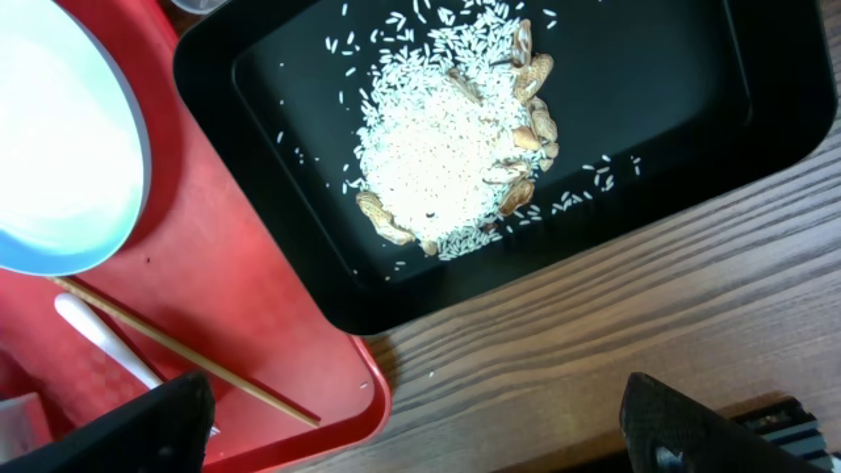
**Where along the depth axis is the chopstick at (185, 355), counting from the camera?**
~32 centimetres

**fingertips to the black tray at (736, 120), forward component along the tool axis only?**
~16 centimetres

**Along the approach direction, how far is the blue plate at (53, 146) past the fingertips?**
~19 centimetres

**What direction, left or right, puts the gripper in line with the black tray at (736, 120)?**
right

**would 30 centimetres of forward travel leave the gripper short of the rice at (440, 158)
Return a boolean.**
false

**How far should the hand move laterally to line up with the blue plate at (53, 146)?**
left by 23 centimetres

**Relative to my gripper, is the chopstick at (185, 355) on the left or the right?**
left

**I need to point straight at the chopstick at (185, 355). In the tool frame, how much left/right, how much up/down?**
left by 17 centimetres, down by 14 centimetres

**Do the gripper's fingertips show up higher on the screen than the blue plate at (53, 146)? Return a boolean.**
false

